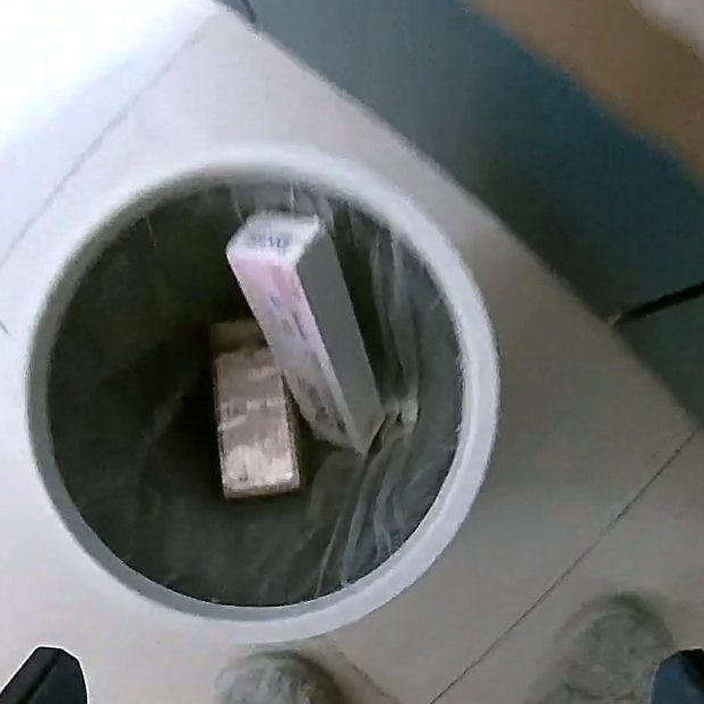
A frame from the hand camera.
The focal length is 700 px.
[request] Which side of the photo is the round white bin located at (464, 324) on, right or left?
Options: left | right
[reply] right
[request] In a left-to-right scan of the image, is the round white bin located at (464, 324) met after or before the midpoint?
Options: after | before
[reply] after
